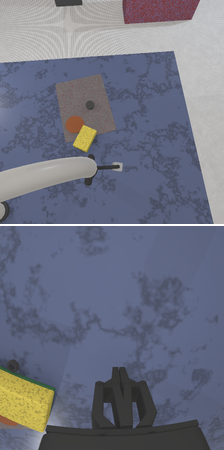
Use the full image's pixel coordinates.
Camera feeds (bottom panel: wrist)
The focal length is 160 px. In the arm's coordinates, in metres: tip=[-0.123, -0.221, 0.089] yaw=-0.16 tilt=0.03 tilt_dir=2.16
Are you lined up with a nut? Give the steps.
Nut: pixel (11, 367)
Where the gripper would land: (117, 365)
Offset right in the picture ≈ -0.150 m
Offset up in the picture ≈ -0.008 m
Picture right, in the arm's axes = (cos(yaw), sin(yaw)) = (cos(-0.16), sin(-0.16)) = (0.987, -0.159)
Picture up, in the arm's axes = (-sin(yaw), cos(yaw)) = (0.159, 0.987)
Move = offset right × picture right + offset up × picture up = -0.150 × (0.987, -0.159) + (-0.008) × (0.159, 0.987) = (-0.149, 0.016) m
New position = tip + move = (-0.123, -0.221) + (-0.149, 0.016) = (-0.272, -0.205) m
Length of the move = √((-0.149)² + 0.016²) = 0.150 m
Lined up (within 0.02 m)? 0.150 ≥ 0.02, so no
